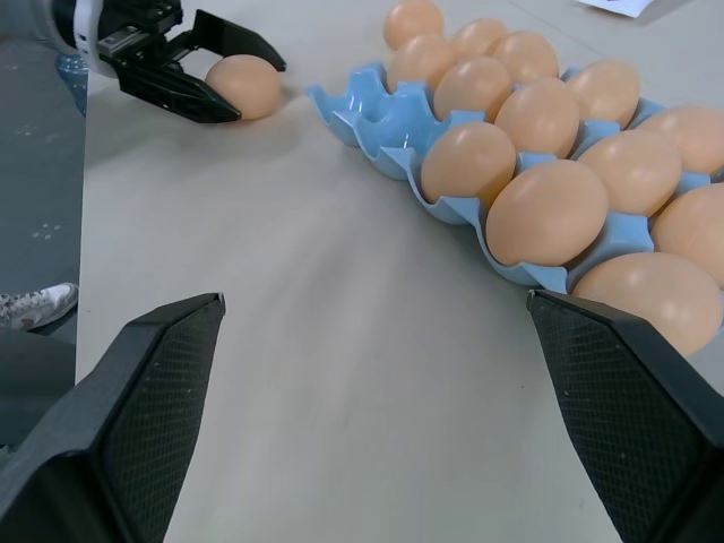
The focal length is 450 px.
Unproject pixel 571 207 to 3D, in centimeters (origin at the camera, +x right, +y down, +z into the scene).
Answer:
(8.2, -2.4, 17.0)

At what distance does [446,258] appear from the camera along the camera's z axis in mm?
215

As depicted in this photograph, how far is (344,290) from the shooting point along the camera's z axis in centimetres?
20.6

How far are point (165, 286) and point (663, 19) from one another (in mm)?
454

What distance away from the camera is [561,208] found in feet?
0.558

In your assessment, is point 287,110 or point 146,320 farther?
point 287,110

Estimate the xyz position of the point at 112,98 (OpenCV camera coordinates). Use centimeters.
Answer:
(-18.5, -13.1, 33.7)

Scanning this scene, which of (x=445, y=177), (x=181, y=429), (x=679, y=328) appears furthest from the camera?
(x=445, y=177)

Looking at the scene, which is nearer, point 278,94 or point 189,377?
point 189,377

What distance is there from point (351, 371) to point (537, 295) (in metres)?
0.095

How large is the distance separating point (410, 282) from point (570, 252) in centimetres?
6.9

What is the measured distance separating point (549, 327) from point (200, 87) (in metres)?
0.259

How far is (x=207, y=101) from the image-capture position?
0.278 meters

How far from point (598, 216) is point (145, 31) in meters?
0.291

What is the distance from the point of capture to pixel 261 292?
208 mm

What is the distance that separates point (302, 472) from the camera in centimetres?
15.5

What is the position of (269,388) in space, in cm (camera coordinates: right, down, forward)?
(-3.4, 4.7, 17.7)

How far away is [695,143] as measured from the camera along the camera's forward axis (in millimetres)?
207

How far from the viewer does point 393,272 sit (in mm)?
211

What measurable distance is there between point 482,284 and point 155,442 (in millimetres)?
164

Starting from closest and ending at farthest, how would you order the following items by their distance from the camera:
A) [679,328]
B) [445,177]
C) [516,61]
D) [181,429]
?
[181,429] → [679,328] → [445,177] → [516,61]

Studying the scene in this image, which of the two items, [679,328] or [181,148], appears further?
[181,148]

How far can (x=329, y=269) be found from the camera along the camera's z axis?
214 millimetres
